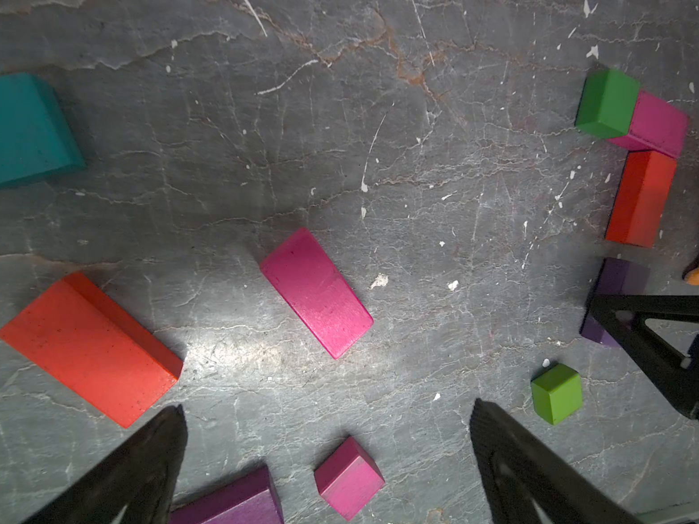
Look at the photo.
gripper tip distance to the pink slab block at x=299, y=268: 6.6 cm.
move to the teal square block at x=1, y=117 in tool frame: 11.1 cm left, 8.1 cm up and 4.8 cm forward.
the red rectangular block at x=76, y=333 left-right offset relative to the gripper: 10.0 cm left.
the red rectangular block at x=76, y=333 offset above or below gripper aim (wrist camera): 0.9 cm up.
the magenta rectangular block at x=349, y=480 axial distance ahead of gripper: 3.6 cm.
EE vertical move in image to aim at the magenta rectangular block at x=349, y=480: Down.
